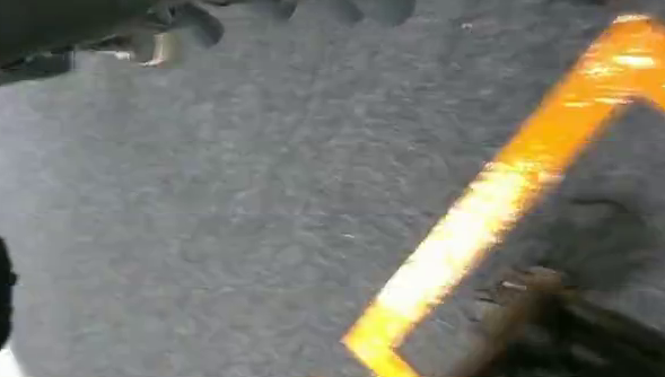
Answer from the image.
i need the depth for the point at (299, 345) 67.2 cm
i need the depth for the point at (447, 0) 50.2 cm
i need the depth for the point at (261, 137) 66.1 cm
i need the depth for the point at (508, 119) 49.1 cm
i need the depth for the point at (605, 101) 44.6 cm
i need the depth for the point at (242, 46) 65.3 cm
